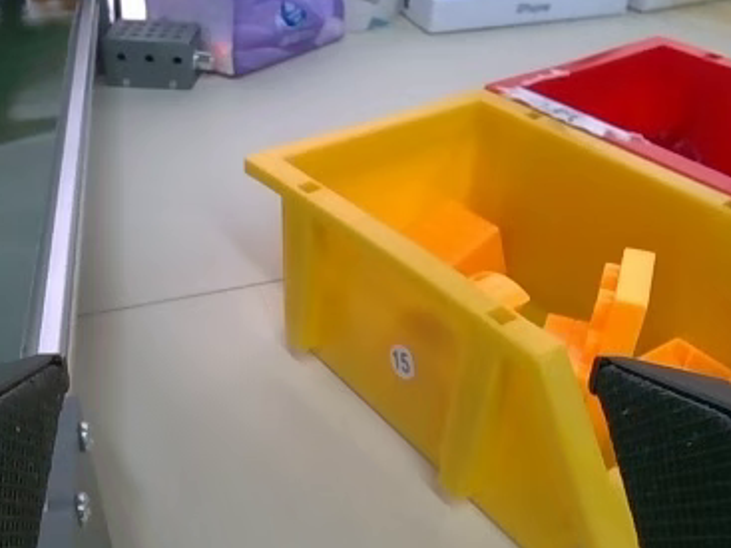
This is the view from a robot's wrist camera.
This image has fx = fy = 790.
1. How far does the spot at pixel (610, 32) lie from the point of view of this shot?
65.6 cm
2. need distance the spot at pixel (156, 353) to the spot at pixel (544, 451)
15.9 cm
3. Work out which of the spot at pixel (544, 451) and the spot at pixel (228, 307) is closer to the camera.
the spot at pixel (544, 451)
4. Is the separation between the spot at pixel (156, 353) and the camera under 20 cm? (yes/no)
no
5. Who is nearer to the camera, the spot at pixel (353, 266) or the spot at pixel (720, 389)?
the spot at pixel (720, 389)
